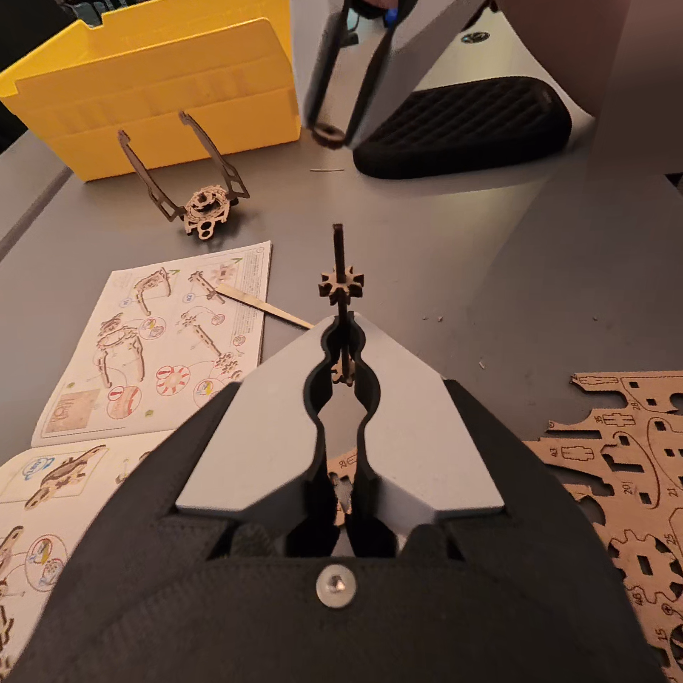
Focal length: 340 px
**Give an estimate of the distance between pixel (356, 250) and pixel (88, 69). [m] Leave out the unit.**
0.297

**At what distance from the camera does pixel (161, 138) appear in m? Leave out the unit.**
0.370

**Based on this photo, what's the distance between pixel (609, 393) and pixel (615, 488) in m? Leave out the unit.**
0.048

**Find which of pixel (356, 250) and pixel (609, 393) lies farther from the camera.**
pixel (356, 250)

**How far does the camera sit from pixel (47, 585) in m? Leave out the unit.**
0.150

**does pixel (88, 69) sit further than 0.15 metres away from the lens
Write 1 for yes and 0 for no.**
1

